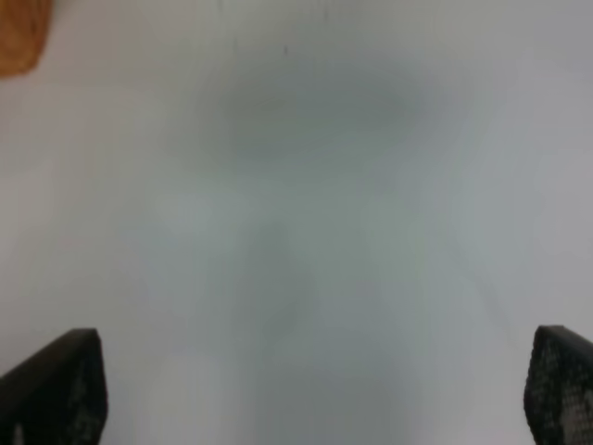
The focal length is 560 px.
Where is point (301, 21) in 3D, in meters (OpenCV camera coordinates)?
(0.005, -0.144, 0.397)

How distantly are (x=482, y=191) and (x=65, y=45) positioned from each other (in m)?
0.309

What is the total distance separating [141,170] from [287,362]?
16.0 centimetres

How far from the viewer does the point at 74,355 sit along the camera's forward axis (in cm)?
10.3

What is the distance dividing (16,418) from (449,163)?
1.030 ft

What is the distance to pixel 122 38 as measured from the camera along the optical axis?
1.333 ft

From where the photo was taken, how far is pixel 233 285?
1.130ft

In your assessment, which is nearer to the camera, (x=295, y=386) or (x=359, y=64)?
(x=295, y=386)

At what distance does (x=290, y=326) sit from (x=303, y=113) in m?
0.143

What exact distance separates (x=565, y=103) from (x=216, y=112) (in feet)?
0.750

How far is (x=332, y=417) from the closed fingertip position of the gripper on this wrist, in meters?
0.211

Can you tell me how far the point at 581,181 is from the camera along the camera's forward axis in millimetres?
346

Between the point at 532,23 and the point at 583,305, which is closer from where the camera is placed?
the point at 583,305

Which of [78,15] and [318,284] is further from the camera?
[78,15]

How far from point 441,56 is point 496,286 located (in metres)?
0.160

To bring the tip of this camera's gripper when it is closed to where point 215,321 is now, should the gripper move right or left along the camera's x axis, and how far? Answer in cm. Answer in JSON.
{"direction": "left", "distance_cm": 5.3}

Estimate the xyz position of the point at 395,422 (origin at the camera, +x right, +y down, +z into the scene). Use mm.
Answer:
(56, 109, 312)

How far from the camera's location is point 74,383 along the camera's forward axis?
104mm

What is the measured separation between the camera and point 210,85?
0.389m

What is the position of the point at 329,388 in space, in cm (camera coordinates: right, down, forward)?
(2.0, 9.3, 32.1)

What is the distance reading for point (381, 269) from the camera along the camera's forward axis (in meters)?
0.340

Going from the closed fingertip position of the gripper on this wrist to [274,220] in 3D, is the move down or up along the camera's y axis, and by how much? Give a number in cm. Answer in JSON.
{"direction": "up", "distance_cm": 3.4}

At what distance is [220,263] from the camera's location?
0.350 metres

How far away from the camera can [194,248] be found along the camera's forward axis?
1.163 feet

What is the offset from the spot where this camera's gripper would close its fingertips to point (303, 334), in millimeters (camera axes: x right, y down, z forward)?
(1, 34, 212)
